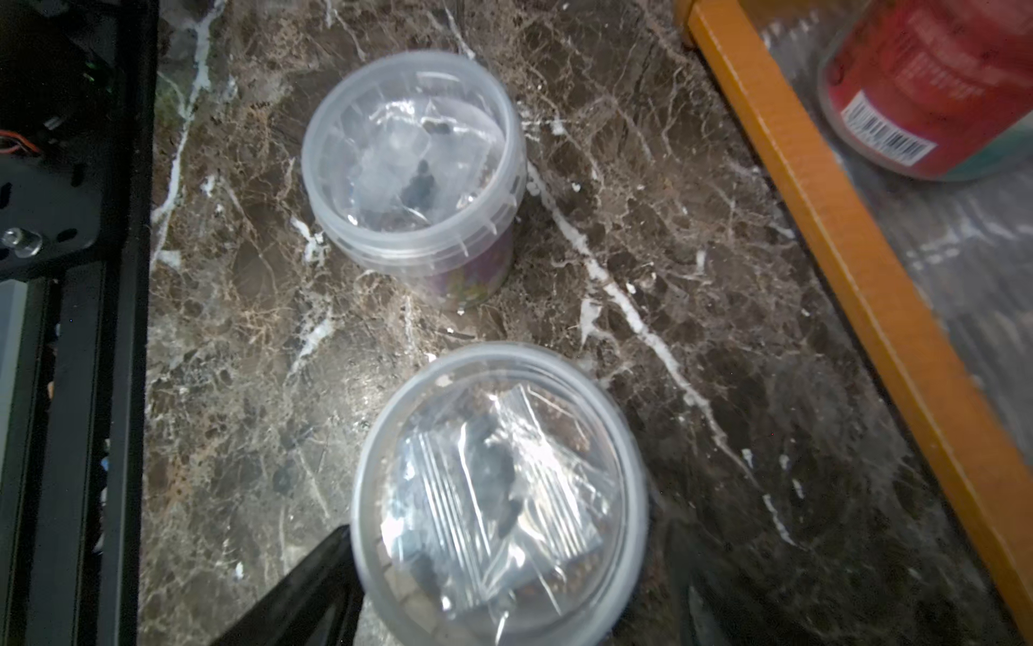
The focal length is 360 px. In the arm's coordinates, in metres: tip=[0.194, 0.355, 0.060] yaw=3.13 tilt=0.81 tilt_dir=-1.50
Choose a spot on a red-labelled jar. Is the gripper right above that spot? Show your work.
Red-labelled jar: at (940, 84)
Where the gripper would land: (514, 538)
Error right in the image ~ 0.141 m
Error up in the image ~ 0.128 m
Image right, in the arm's axes = (cos(yaw), sin(yaw)) = (cos(3.13), sin(3.13)) = (-1.000, 0.012)
Image up, in the arm's axes = (-sin(yaw), cos(yaw)) = (-0.012, -1.000)
Move = error right * image right + error up * image up = 0.141 * (-1.000, 0.012) + 0.128 * (-0.012, -1.000) = (-0.143, -0.126) m
New position = tip + move = (0.194, 0.355) + (-0.143, -0.126) = (0.051, 0.229) m
Length of the move = sqrt((-0.143)**2 + (-0.126)**2) = 0.191 m
Lined up (within 0.02 m)? 0.191 >= 0.02, so no
